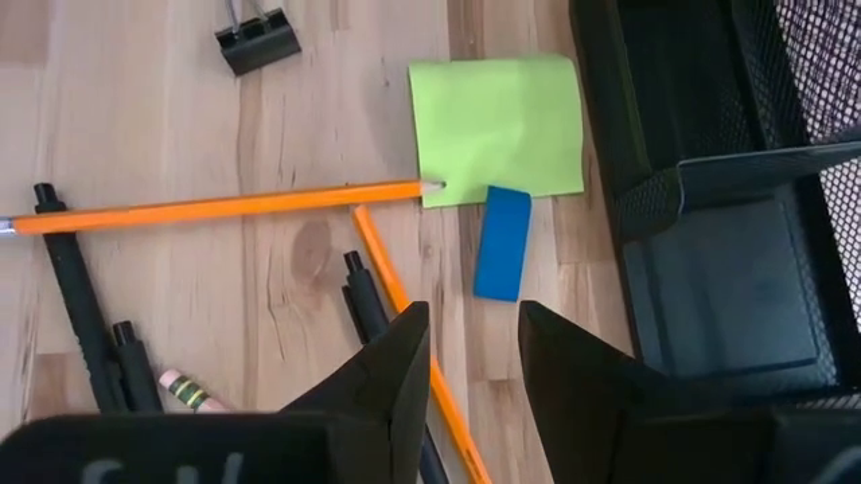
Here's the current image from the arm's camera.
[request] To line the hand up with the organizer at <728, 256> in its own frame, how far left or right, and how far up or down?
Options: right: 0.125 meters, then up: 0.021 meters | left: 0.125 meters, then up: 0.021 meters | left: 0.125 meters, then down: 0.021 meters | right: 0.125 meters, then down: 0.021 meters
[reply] right: 0.125 meters, then down: 0.021 meters
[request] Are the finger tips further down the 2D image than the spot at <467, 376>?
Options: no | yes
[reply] no
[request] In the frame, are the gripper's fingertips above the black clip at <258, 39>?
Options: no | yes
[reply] no
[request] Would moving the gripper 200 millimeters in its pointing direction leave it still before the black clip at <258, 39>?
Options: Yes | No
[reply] No
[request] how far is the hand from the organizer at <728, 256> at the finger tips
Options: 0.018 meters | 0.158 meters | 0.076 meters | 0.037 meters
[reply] 0.158 meters
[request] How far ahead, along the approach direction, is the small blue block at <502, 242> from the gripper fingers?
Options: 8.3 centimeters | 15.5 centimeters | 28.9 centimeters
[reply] 8.3 centimeters
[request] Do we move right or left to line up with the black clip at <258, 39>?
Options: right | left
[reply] left
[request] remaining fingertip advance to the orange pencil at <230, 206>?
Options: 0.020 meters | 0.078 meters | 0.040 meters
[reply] 0.078 meters
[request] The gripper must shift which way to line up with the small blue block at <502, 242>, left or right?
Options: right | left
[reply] right
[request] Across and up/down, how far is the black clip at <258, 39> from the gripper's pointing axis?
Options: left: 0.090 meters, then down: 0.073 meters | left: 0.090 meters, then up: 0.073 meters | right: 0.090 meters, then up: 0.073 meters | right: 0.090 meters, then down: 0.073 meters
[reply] left: 0.090 meters, then up: 0.073 meters
